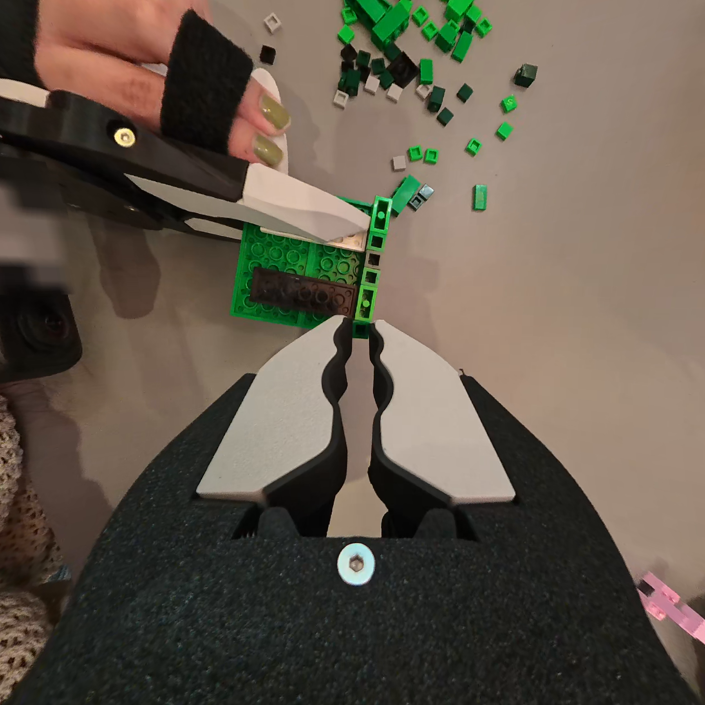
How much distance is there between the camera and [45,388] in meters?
0.215

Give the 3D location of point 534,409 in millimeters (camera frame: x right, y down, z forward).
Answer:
(135, 41, 231)

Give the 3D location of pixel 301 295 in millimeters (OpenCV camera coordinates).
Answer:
(-24, -27, 149)

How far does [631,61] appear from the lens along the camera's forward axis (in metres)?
0.207

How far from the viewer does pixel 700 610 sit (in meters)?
0.253

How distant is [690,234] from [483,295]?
15.9 cm

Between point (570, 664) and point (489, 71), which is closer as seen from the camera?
point (570, 664)

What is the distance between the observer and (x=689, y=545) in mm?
247

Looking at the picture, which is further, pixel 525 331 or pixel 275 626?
pixel 525 331

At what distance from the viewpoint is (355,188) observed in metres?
0.209

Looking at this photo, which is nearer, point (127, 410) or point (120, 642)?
point (120, 642)

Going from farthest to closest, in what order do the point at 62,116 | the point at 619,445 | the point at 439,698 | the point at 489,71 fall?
the point at 619,445 → the point at 489,71 → the point at 62,116 → the point at 439,698

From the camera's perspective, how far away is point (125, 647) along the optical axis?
43 mm

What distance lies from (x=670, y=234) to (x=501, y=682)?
0.306 meters

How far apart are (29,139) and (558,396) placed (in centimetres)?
30.1

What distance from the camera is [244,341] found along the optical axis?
0.713ft

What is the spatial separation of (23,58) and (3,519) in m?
0.244

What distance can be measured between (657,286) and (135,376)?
14.76 inches

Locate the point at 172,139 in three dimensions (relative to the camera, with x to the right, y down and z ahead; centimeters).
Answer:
(-6.1, -7.2, 10.7)

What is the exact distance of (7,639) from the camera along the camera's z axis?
0.608 feet

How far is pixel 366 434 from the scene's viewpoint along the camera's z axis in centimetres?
22.8

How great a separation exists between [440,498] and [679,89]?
332mm

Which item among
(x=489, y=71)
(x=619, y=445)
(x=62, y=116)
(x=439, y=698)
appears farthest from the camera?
(x=619, y=445)
